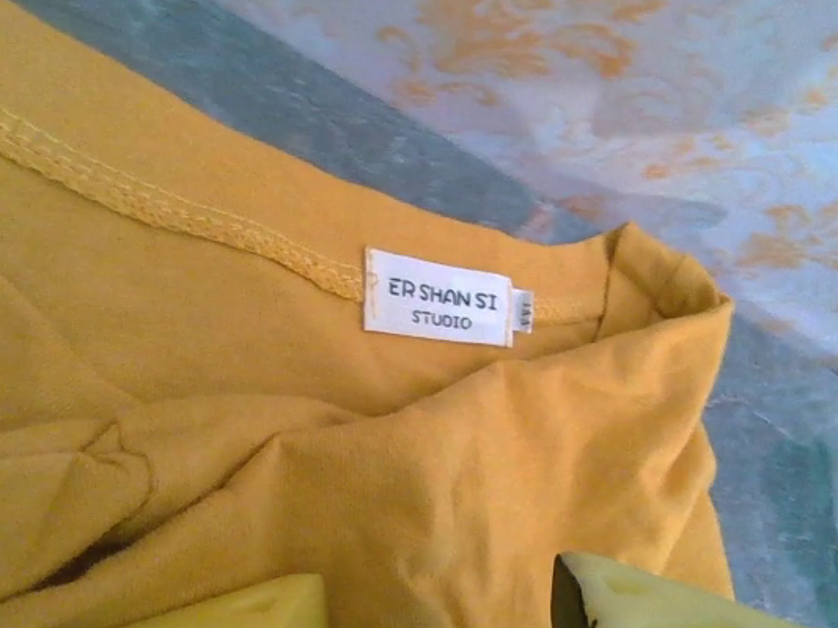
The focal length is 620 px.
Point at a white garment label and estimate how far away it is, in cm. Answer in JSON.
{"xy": [417, 299], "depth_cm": 12.3}
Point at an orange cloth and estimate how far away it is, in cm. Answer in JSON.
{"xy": [176, 425], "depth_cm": 8.6}
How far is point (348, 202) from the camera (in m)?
0.12
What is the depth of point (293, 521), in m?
0.09
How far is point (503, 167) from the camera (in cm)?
15.6
